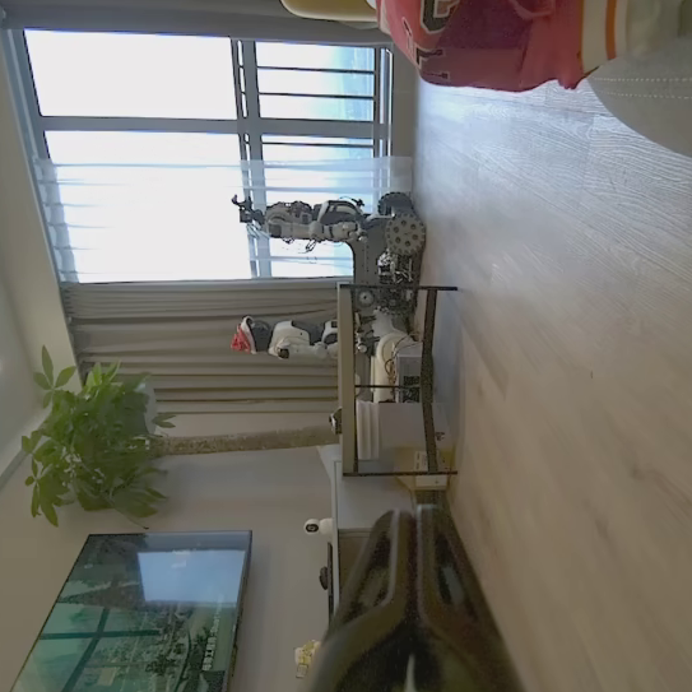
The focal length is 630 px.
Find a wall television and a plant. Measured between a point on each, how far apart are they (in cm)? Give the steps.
Wall television: at (119, 656), depth ≈ 264.6 cm
Plant: at (92, 439), depth ≈ 361.9 cm
Gap in the image plane ≈ 107.3 cm
Depth gap = 361.9 - 264.6 = 97.3 cm
Total distance = √(gap in the image plane² + depth gap²) = √(107.3² + 97.3²) = 144.8 cm
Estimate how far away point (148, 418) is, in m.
3.77
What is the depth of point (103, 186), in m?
3.86
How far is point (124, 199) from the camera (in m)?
3.89
